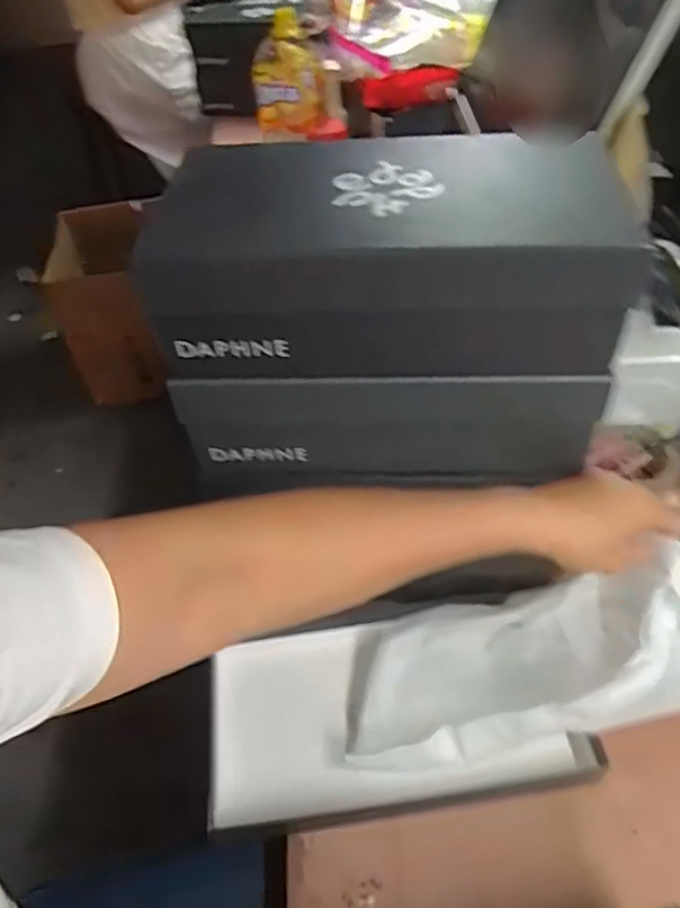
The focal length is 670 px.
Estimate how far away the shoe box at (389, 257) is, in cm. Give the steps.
Edge pixels: (132, 260), (649, 253)
True size ≈ 34.9 cm
Size in pixels = √((649 - 132)² + (260 - 253)²) = 517 px
Depth = focal length × true size / size in pixels = 670 × 34.9 / 517 = 45.2 cm
